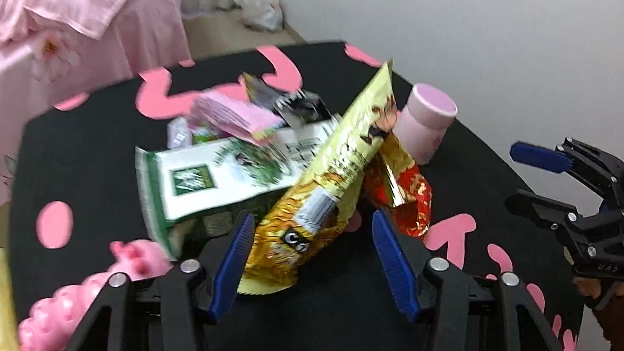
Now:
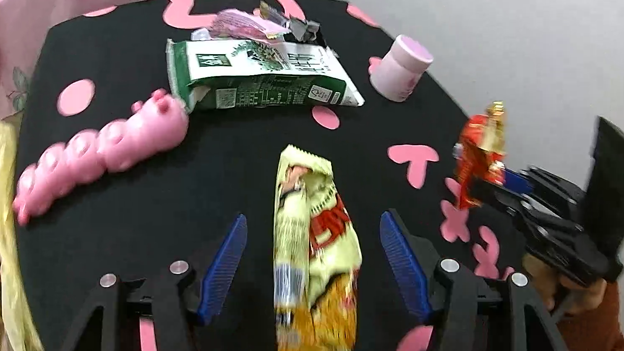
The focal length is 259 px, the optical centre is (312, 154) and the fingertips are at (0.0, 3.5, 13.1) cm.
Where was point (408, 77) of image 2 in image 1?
[433, 136]
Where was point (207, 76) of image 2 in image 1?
[187, 213]
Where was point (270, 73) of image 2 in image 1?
[265, 191]
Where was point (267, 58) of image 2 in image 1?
[262, 159]
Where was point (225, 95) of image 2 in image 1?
[217, 221]
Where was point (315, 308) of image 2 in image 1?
out of view
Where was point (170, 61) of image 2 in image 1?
[143, 182]
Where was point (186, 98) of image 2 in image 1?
[167, 243]
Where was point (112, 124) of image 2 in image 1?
[94, 282]
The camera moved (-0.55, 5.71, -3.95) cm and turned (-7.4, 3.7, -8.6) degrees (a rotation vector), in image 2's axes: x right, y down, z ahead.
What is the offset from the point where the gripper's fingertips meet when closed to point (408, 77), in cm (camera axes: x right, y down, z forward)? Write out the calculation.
In image 1: (433, 136)
Lens distortion: too large to triangulate
Estimated depth ≈ 26.8 cm
Right of the camera ≈ 10.9 cm
Down from the camera ≈ -8.6 cm
Offset = (right, down, depth) − fingertips = (10.9, -8.6, 26.8) − (0.0, 3.5, 13.1) = (10.9, -12.1, 13.7) cm
Is that point where the fingertips would close? no
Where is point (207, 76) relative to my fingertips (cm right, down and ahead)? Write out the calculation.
In image 1: (187, 213)
Lens distortion: too large to triangulate
Estimated depth ≈ 16.1 cm
Right of the camera ≈ -7.1 cm
Down from the camera ≈ -5.3 cm
Offset = (right, down, depth) − fingertips = (-7.1, -5.3, 16.1) − (0.0, 3.5, 13.1) = (-7.1, -8.8, 3.0) cm
Is that point where the fingertips would close? no
